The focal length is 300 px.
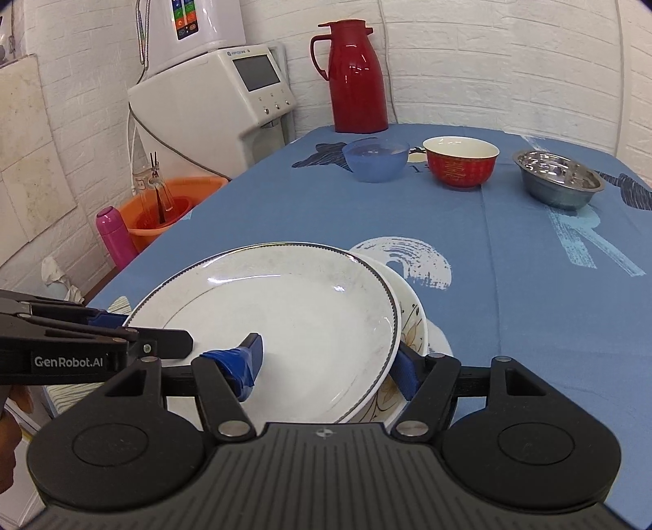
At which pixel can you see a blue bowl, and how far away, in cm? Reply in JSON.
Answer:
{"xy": [375, 159], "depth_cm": 39.2}

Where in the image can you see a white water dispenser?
[212,102]

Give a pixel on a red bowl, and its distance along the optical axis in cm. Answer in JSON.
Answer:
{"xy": [461, 163], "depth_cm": 33.7}

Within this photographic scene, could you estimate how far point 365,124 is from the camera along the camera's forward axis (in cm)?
67.2

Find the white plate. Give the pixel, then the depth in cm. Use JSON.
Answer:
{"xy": [285, 318], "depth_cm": 17.0}

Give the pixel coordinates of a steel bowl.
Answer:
(558,179)

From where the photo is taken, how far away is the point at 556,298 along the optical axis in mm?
206

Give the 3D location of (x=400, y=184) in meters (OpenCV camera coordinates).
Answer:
(0.105, -0.115, 0.410)

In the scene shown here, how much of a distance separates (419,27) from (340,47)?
8.56 inches

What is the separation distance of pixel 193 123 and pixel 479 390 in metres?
0.834

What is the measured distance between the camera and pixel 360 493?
40 millimetres

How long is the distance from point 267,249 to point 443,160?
0.271m

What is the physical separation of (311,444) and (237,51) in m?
0.809

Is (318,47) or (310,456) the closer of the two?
(310,456)

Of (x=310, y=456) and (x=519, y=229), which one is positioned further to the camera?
(x=519, y=229)

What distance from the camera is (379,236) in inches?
12.39

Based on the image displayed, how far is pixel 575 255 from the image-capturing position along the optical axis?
0.242 meters

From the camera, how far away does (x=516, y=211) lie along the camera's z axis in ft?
1.048

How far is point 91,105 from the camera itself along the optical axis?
0.636 meters

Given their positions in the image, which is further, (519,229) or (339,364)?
(519,229)

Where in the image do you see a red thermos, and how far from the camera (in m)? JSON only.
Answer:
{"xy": [355, 78], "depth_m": 0.615}

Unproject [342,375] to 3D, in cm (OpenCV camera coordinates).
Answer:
(0.8, 5.2, 13.7)

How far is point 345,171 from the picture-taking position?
1.565ft
